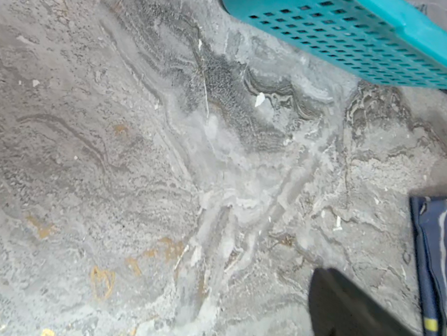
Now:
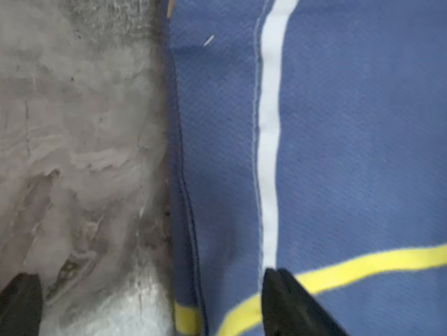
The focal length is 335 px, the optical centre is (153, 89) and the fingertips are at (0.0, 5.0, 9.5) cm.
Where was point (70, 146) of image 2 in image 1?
[236, 194]
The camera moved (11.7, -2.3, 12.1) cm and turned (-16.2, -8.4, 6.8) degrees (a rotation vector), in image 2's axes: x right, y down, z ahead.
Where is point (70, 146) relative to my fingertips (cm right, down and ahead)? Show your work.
In image 1: (236, 194)
Lens distortion: small
Corrected for the turn = (236, 194) rotated by (16.2, 8.4, -6.8) degrees = (292, 85)
Disparity in x = 292 − 70 = 222 px
Pixels from centre = 292 − 153 = 139 px
Depth = (focal length × move right − pixels from centre × move ahead) ÷ disparity = (335 × 11.7 − 139 × 12.1) ÷ 222 = (3919.5 − 1681.9) ÷ 222 = 2237.6 ÷ 222 = 10.1 cm
Right of the camera = (x − centre x) × depth ÷ focal length = (70 − 153) × 10.1 ÷ 335 = -2.5 cm
Down from the camera = (y − centre y) × depth ÷ focal length = (146 − 89) × 10.1 ÷ 335 = 1.7 cm
From the fingertips = (right, down, depth) − fingertips = (-2.5, 1.7, 10.1) − (0.0, 5.0, 9.5) = (-2.5, -3.3, 0.6) cm
Between the fingers? no
